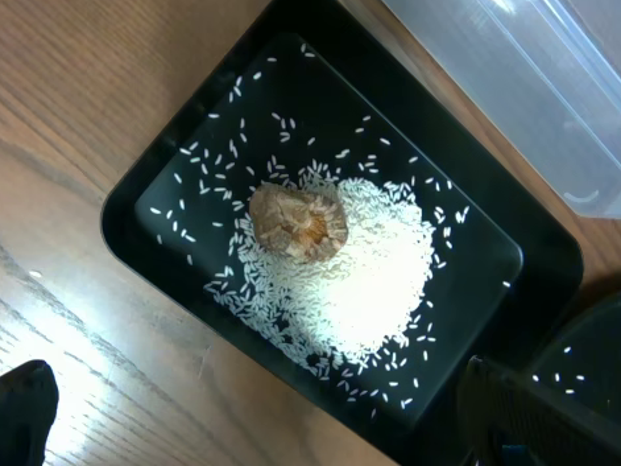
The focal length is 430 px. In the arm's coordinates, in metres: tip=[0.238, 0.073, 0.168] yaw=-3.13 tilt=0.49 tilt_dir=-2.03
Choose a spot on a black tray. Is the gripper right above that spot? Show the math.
Black tray: pixel (332, 82)
Spot straight below the gripper: (189, 276)
Offset right in the picture ≈ 0.093 m
Offset up in the picture ≈ 0.127 m
Picture right, in the arm's axes = (cos(yaw), sin(yaw)) = (cos(-3.13), sin(-3.13)) = (-1.000, -0.012)
Picture up, in the arm's axes = (-sin(yaw), cos(yaw)) = (0.012, -1.000)
Move = offset right × picture right + offset up × picture up = 0.093 × (-1.000, -0.012) + 0.127 × (0.012, -1.000) = (-0.091, -0.128) m
New position = tip + move = (0.238, 0.073) + (-0.091, -0.128) = (0.147, -0.055) m
Distance to move = √((-0.091)² + (-0.128)²) = 0.157 m
Lined up (within 0.02 m)? 0.157 ≥ 0.02, so no
